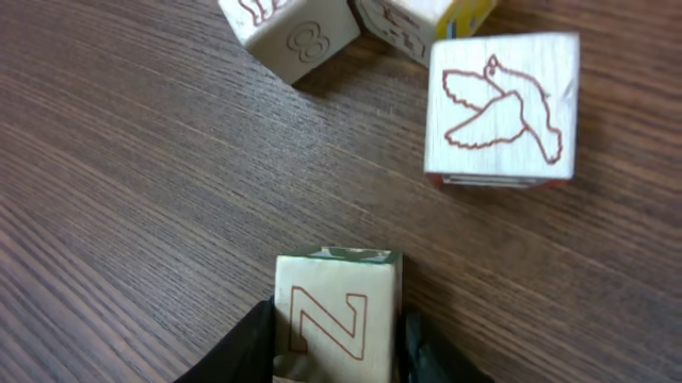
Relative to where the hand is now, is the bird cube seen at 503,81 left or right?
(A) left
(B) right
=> (B) right
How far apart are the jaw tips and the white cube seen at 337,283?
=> 1.6cm
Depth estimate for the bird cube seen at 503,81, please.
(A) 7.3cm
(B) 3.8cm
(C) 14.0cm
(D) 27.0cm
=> (A) 7.3cm
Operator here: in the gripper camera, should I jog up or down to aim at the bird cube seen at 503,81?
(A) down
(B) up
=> (B) up
